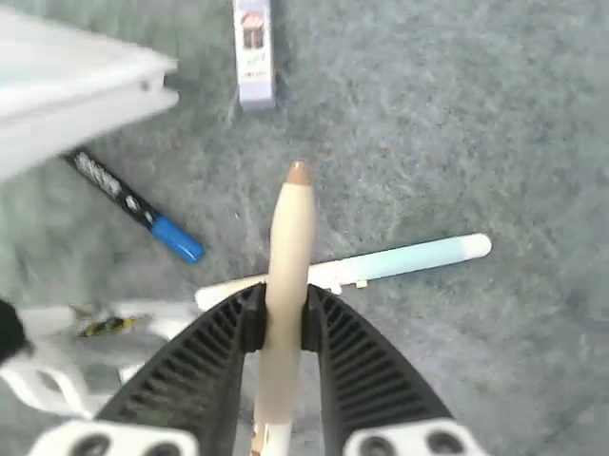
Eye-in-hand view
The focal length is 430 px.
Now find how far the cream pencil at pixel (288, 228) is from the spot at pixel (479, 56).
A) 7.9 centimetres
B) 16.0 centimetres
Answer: B)
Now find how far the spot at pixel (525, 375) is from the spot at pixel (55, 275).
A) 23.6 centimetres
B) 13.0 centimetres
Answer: A)
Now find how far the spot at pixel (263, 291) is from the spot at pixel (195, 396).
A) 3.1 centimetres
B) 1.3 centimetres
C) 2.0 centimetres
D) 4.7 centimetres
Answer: D)
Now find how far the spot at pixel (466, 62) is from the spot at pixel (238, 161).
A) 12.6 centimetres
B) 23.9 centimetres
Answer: A)
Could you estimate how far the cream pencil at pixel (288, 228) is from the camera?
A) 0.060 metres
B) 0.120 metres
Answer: B)
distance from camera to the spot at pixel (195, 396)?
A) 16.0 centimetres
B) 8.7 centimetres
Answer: B)
